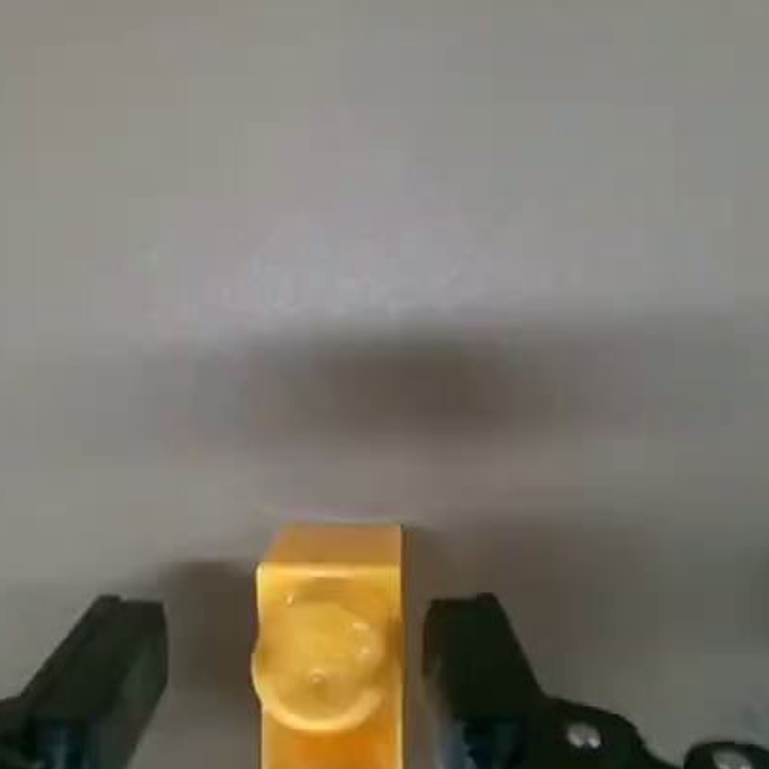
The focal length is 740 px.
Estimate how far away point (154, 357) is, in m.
0.192
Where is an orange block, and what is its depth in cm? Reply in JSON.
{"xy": [329, 580], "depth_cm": 14.9}
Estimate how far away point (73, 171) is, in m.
0.191
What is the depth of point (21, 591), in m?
0.199
